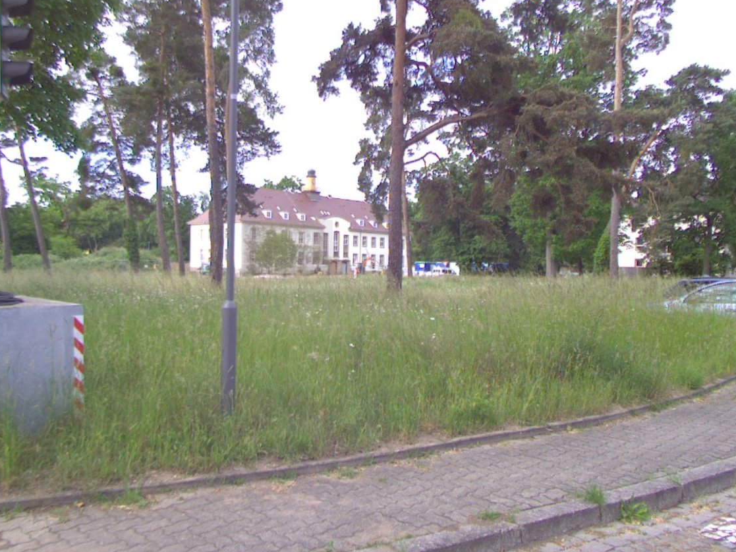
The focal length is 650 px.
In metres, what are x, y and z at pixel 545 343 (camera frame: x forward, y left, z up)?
(6.98, -1.84, -0.68)

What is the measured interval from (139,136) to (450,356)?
131 feet

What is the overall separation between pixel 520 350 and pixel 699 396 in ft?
7.94

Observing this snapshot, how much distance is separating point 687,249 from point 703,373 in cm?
7834

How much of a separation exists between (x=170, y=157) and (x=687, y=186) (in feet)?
148

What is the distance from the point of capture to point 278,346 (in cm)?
647

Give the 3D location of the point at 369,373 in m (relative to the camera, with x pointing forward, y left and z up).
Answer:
(6.57, 0.00, -0.94)

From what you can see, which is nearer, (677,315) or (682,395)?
(682,395)

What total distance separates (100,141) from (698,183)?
52.2 m

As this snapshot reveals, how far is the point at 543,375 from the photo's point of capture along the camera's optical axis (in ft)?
22.1

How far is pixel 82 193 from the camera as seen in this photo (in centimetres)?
5265

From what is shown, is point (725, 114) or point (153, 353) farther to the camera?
point (725, 114)

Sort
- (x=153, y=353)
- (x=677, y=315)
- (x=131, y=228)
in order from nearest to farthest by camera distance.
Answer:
1. (x=153, y=353)
2. (x=677, y=315)
3. (x=131, y=228)

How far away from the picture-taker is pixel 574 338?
7.31 metres

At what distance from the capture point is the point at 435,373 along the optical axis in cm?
639

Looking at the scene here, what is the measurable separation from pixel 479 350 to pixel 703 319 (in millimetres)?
5024

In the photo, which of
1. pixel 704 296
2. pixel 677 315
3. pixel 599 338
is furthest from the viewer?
pixel 704 296

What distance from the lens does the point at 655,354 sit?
8.08 metres

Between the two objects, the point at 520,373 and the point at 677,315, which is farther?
the point at 677,315

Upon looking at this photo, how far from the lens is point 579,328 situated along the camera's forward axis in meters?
7.36

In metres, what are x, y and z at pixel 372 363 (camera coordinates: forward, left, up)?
(6.56, -0.04, -0.85)

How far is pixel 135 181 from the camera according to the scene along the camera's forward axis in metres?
54.9

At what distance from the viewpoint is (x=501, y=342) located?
7498 millimetres
